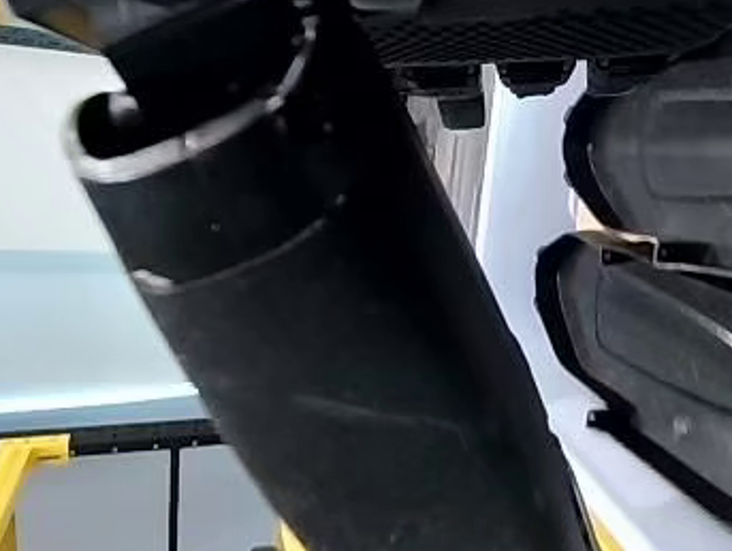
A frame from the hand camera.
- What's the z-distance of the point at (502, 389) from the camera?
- The depth of the point at (502, 389) is 0.076 m.
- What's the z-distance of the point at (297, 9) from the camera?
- The depth of the point at (297, 9) is 0.061 m.
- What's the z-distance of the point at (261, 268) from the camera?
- The depth of the point at (261, 268) is 0.068 m.
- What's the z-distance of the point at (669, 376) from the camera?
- The depth of the point at (669, 376) is 0.427 m.
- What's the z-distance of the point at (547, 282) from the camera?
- The depth of the point at (547, 282) is 0.572 m.
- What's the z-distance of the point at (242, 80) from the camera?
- The depth of the point at (242, 80) is 0.062 m.
